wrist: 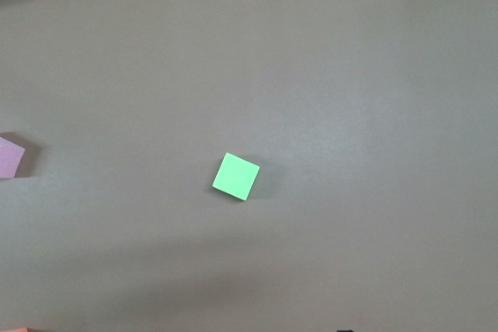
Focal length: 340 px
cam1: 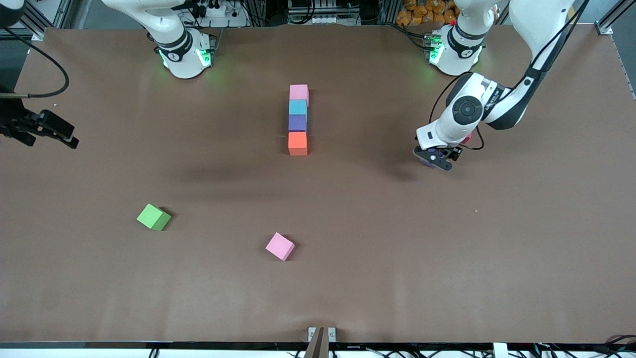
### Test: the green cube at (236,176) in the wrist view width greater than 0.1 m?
No.

